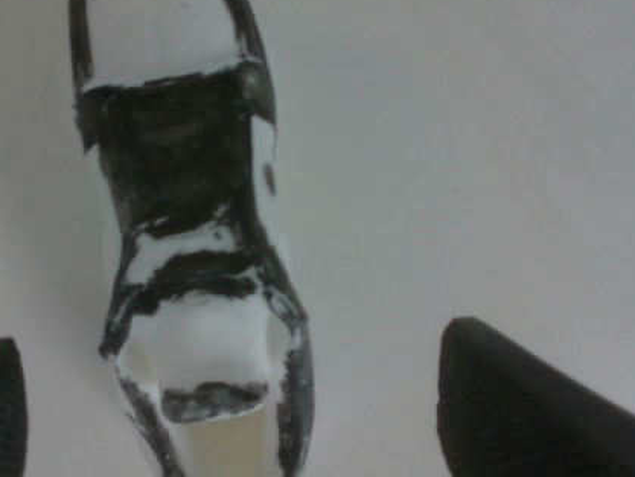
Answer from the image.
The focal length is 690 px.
**Question:** Give me the side offset to the shoe seen at 206,349, measured from the fingertips. [m]
**Answer:** left: 0.007 meters

**Question:** What forward advance puts the fingertips level with the shoe seen at 206,349? [m]
**Answer:** about 0.023 meters

